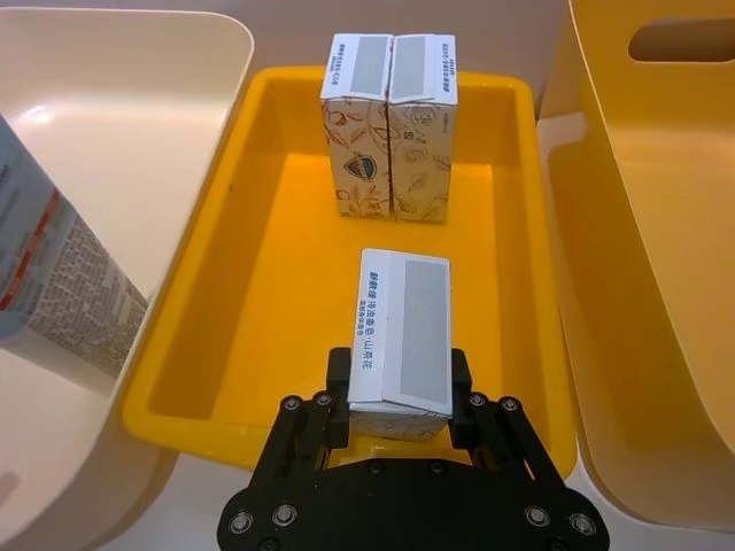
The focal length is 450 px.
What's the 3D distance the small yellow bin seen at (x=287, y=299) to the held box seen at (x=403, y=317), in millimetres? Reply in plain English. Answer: Straight-line distance, the small yellow bin seen at (x=287, y=299) to the held box seen at (x=403, y=317): 140 millimetres.
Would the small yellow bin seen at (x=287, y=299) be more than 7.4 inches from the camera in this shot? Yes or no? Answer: Yes
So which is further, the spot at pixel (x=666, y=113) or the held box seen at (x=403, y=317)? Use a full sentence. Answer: As for the spot at pixel (x=666, y=113) and the held box seen at (x=403, y=317), the farther away is the spot at pixel (x=666, y=113).
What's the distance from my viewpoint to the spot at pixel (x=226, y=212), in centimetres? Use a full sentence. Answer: The distance from the camera to the spot at pixel (x=226, y=212) is 24.4 centimetres.
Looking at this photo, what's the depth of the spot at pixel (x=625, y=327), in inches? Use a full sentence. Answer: From the viewpoint of this photo, the spot at pixel (x=625, y=327) is 7.0 inches away.
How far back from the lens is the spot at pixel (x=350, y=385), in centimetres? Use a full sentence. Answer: The spot at pixel (x=350, y=385) lies at roughly 15.1 centimetres from the camera.
